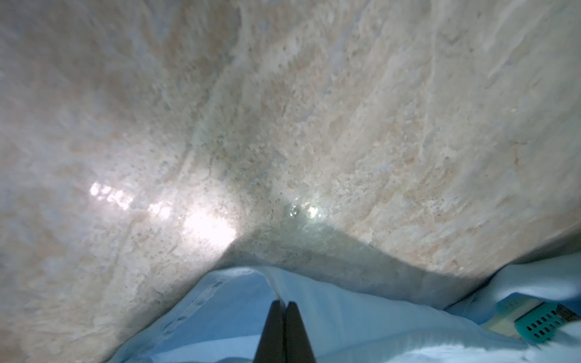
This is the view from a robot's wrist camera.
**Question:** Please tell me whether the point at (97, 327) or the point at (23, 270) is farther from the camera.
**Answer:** the point at (97, 327)

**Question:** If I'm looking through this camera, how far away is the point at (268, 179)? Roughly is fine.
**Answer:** 91 millimetres

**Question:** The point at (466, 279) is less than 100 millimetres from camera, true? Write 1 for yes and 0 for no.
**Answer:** 0

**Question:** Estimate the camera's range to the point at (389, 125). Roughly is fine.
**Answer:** 97 millimetres

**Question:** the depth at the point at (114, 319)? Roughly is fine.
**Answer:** 103 millimetres

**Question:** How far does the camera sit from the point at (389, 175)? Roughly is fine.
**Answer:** 114 millimetres

